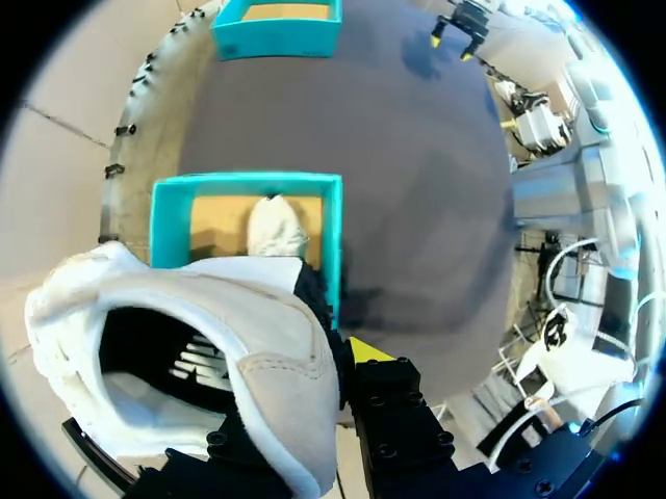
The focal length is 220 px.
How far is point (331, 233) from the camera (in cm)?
32.4
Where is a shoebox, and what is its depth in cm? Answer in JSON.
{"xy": [200, 212], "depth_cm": 39.2}
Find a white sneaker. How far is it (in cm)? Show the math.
Position in the image: (276, 234)
Edges: (248, 226), (300, 226)
Size in pixels = 300 - 248 = 52 px
True size ≈ 9.0 cm
Distance = focal length × true size / size in pixels = 220 × 9.0 / 52 = 38.1 cm
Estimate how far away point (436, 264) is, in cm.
50.0
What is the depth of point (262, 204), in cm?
35.9
